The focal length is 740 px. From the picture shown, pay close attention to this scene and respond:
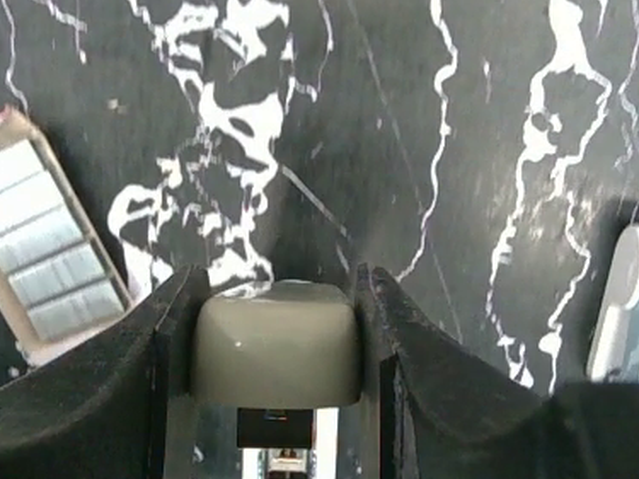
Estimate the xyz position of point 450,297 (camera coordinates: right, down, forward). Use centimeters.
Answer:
(4.4, 1.9, 25.1)

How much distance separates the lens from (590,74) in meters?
0.22

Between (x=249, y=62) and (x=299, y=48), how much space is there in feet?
0.05

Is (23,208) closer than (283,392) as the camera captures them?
No

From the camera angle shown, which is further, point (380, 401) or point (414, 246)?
point (414, 246)

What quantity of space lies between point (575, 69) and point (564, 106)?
0.46 inches

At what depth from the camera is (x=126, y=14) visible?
0.23 meters

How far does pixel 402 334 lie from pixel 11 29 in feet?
0.63

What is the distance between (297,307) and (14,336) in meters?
0.18

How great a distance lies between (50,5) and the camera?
0.23m

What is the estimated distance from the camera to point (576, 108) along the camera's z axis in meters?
0.23

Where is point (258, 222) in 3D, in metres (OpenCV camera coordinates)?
(-0.021, -0.006, 0.248)

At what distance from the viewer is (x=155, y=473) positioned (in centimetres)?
10.3

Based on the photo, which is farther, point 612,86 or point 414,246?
point 414,246

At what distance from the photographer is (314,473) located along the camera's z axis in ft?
0.75

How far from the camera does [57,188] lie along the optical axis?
0.24 meters

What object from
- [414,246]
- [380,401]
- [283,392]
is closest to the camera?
[380,401]

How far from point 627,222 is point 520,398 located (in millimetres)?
175

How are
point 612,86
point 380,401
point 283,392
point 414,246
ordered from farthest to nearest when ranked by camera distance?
point 414,246
point 612,86
point 283,392
point 380,401

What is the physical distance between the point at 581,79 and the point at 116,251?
0.535ft

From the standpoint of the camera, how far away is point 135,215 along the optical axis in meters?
0.25

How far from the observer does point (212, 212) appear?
24.9 centimetres

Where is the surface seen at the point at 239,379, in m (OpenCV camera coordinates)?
(-0.013, 0.023, 0.126)
